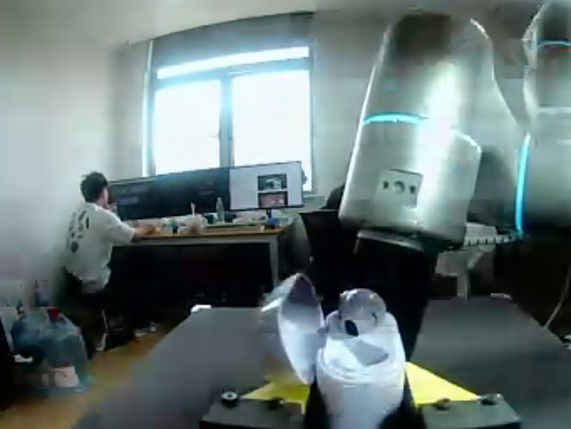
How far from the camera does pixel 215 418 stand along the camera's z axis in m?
0.075

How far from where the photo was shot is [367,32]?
2.623 m

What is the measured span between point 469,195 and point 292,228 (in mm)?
2340

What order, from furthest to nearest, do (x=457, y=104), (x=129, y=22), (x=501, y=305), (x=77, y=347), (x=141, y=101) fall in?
(x=141, y=101) > (x=129, y=22) > (x=77, y=347) > (x=501, y=305) > (x=457, y=104)

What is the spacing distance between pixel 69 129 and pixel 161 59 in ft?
3.687

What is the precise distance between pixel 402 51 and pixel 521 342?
18.40 inches

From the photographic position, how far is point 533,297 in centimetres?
132.8

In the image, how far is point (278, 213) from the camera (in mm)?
2613

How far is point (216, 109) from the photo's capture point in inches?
118.54

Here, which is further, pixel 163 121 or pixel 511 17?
pixel 163 121

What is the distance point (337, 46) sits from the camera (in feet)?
8.830

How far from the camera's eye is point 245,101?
116.42 inches

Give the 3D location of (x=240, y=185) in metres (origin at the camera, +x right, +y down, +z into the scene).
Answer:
(-0.346, -0.221, 2.664)

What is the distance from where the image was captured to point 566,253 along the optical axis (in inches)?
48.49

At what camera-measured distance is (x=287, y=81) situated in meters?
2.870

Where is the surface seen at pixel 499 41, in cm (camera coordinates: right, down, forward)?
(172.3, -153.0, 232.5)

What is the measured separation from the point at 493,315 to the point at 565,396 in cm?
28.5

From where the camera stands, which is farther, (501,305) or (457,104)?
(501,305)

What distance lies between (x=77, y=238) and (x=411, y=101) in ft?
7.897

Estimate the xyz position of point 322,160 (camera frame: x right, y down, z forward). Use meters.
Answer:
(0.289, -0.439, 2.812)

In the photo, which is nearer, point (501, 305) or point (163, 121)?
point (501, 305)

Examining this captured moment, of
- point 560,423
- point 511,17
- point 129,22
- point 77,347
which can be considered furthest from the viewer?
point 129,22

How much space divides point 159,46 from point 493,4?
9.980 feet
